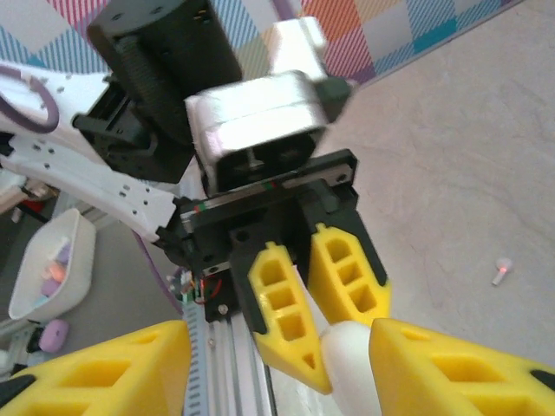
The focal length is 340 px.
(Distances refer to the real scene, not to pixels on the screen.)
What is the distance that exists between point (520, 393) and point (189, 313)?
1.772 feet

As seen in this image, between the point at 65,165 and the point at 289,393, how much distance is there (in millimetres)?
379

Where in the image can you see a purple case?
(54, 334)

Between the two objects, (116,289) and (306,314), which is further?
(116,289)

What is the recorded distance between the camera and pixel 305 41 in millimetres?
129

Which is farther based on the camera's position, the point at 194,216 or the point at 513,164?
the point at 513,164

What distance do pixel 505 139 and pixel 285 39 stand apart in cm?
45.5

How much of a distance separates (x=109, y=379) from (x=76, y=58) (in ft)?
2.234

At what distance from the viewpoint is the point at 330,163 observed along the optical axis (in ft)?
0.591

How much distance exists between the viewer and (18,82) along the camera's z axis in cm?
27.6

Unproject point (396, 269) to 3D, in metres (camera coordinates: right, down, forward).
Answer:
(0.157, 0.076, 0.433)

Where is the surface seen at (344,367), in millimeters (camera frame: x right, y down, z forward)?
(26, 58, 124)

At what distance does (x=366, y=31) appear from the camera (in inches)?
25.72

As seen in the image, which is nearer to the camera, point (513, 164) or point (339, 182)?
point (339, 182)

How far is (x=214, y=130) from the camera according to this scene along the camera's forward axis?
10.4 centimetres

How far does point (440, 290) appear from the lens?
394 millimetres

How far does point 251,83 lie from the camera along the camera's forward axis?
11.0 centimetres

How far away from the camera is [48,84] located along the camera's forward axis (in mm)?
272
